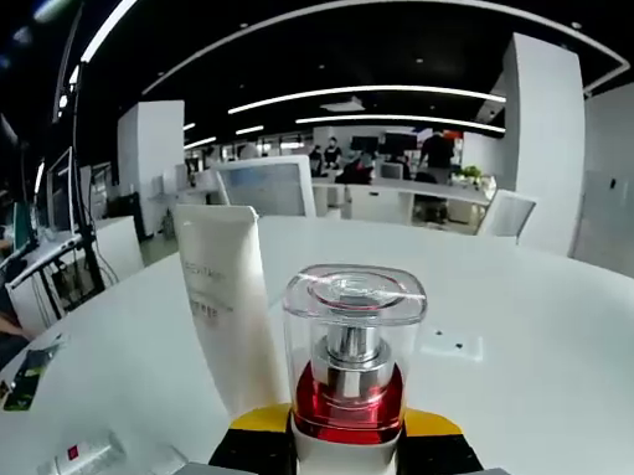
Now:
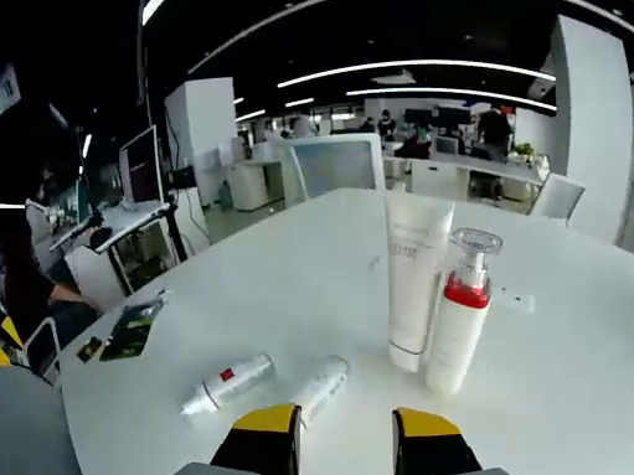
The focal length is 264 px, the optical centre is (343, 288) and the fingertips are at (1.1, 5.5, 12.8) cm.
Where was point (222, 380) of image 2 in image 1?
[69, 458]
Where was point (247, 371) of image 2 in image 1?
[90, 452]
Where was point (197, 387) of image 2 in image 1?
[51, 463]
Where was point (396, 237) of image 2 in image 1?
[193, 288]
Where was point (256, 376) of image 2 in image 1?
[100, 459]
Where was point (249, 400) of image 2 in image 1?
out of view
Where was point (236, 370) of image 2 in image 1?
[80, 449]
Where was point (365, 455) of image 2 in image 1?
out of view
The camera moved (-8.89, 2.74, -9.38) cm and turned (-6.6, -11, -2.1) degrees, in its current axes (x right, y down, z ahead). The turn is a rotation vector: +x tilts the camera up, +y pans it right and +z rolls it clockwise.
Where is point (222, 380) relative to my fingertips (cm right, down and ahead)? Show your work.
Match in image 1: (69, 458)
Lens distortion: too large to triangulate
Depth ≈ 23.9 cm
Right of the camera ≈ -12.5 cm
Down from the camera ≈ 9.4 cm
Offset = (right, down, depth) - fingertips = (-12.5, 9.4, 23.9) - (1.1, 5.5, 12.8) = (-13.6, 3.9, 11.1) cm
If I closed now, would that point be between the fingertips? no
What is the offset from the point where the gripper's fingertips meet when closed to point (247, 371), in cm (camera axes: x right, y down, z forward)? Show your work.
Match in image 1: (90, 452)
Lens distortion: too large to triangulate
Depth ≈ 25.1 cm
Right of the camera ≈ -10.0 cm
Down from the camera ≈ 8.6 cm
Offset = (right, down, depth) - fingertips = (-10.0, 8.6, 25.1) - (1.1, 5.5, 12.8) = (-11.1, 3.1, 12.3) cm
If I closed now, would that point be between the fingertips? no
